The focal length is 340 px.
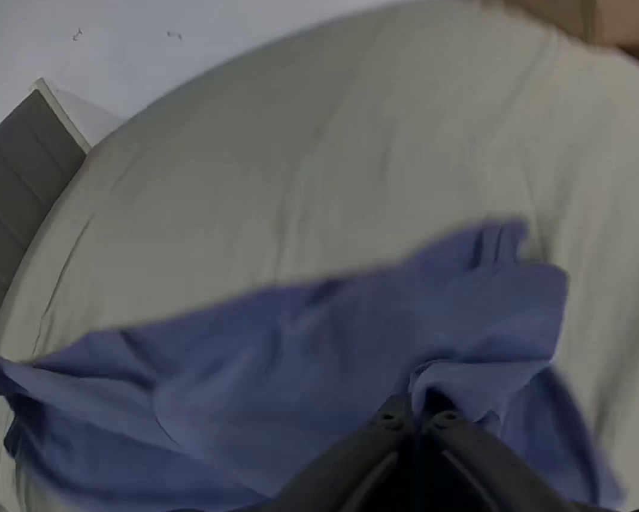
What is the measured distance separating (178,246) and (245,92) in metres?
0.396

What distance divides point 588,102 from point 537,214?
191 mm

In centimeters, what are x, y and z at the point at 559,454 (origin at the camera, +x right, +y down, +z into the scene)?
(11.0, 10.1, 11.8)

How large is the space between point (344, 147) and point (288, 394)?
9.92 inches

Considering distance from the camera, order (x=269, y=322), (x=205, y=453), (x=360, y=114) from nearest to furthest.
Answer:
(x=205, y=453)
(x=269, y=322)
(x=360, y=114)

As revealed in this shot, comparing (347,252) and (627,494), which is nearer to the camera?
(627,494)

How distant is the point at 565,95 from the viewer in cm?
27.8

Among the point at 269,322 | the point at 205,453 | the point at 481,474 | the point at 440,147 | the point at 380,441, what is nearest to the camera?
the point at 481,474

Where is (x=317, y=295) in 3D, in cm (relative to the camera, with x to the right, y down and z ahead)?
(-0.2, 2.8, 24.8)

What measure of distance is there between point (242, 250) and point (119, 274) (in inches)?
8.29

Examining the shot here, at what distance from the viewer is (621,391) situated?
0.121 m

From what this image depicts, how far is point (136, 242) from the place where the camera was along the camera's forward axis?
1.402ft

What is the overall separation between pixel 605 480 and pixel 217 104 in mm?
768

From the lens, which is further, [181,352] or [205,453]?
[181,352]

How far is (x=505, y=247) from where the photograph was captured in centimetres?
20.1

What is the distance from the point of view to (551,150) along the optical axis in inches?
9.45

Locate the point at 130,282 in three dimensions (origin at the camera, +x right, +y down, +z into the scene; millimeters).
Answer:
(-229, 29, 376)

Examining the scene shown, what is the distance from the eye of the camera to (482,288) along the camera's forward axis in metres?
0.189

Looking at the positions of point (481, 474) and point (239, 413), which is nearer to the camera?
point (481, 474)

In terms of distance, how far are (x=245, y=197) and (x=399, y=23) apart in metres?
0.537

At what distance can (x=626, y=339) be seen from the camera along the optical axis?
0.439ft

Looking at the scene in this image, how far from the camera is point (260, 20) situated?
865 mm

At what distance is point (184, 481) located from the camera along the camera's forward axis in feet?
0.650
